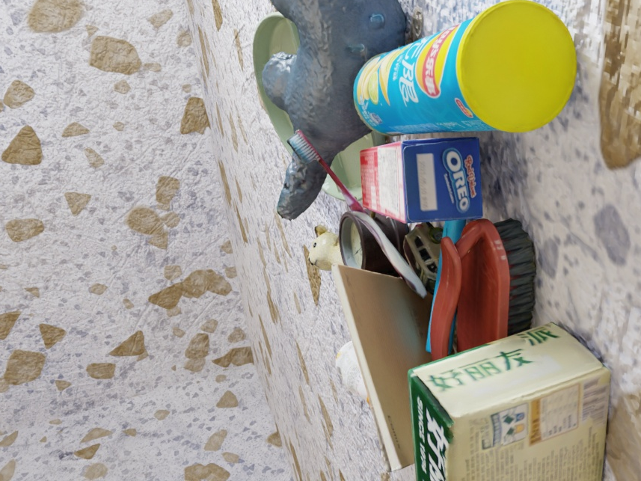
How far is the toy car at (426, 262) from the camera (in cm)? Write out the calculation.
Endpoints: (437, 226), (429, 294)
Real span ≈ 6.2 cm
Span in the image = √((437 - 429)² + (294 - 226)²) = 68 px
Focal length ≈ 690 px
Depth = focal length · real span / span in the image = 690 · 6.2 / 68 = 62.9 cm
